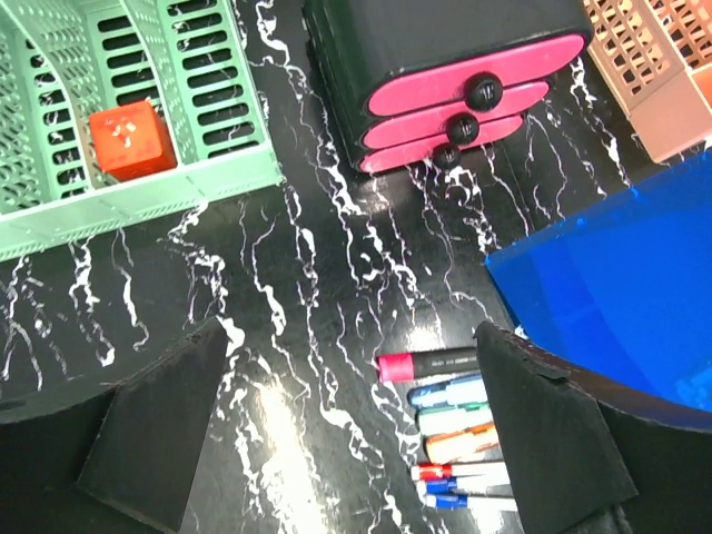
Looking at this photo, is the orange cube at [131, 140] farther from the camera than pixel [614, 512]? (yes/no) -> yes
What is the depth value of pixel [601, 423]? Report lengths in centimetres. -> 7.4 cm
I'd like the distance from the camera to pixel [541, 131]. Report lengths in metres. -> 0.504 m
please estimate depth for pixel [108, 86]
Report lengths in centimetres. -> 47.7 cm
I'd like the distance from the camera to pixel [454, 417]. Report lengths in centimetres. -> 43.8 cm
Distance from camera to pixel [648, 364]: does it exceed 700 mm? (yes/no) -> no
